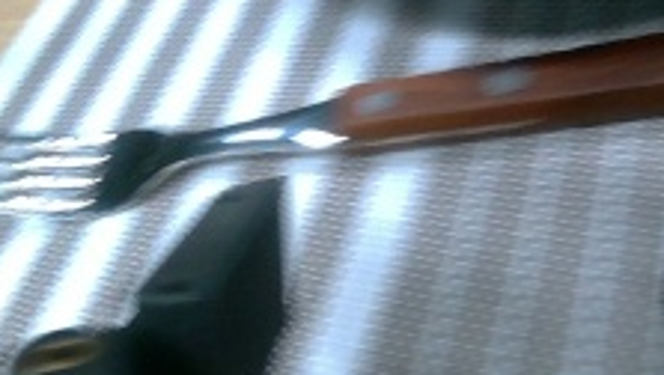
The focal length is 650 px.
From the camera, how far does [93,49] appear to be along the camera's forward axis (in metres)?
0.201

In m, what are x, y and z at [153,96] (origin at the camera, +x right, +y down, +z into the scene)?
(-0.046, -0.024, 0.179)

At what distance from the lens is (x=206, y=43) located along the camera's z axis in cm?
18.2

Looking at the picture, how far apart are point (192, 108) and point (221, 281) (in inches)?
4.23

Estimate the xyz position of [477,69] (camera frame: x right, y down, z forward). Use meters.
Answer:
(0.030, -0.024, 0.128)

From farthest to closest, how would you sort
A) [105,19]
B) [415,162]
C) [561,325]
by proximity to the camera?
[105,19], [415,162], [561,325]

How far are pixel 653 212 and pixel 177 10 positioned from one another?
0.474 feet

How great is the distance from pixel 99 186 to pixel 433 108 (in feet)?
0.286

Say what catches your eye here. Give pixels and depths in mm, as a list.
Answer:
- fork (385,114): 133 mm

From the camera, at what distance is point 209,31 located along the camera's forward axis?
0.606ft

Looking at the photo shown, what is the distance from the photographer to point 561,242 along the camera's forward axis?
114 mm

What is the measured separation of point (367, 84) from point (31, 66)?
0.395ft

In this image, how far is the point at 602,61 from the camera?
118 mm

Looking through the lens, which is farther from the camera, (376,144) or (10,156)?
(10,156)

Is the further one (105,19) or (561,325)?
(105,19)

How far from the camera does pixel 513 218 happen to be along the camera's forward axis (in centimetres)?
12.0

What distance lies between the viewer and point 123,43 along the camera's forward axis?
0.646ft

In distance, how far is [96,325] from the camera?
0.466 ft
